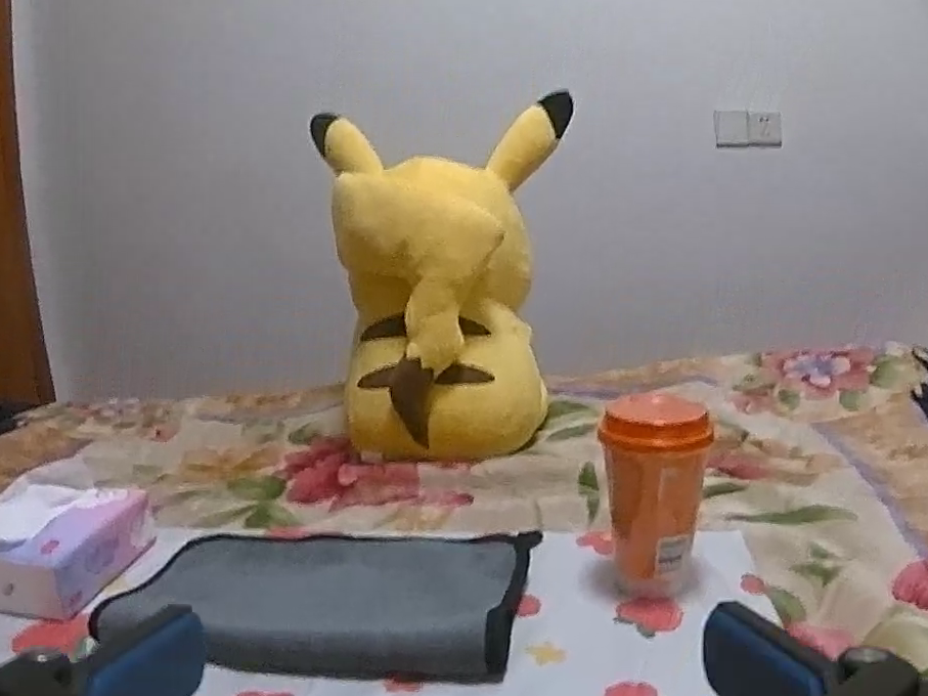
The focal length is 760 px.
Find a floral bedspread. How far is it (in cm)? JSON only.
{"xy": [877, 529], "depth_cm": 61.0}
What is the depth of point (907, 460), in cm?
74.7
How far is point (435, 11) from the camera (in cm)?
163.0
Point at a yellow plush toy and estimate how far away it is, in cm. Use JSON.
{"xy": [434, 252], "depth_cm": 79.1}
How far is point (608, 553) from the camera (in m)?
0.601
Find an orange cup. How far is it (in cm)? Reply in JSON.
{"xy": [656, 437], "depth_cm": 49.0}
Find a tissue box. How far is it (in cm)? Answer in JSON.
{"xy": [47, 575], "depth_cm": 51.8}
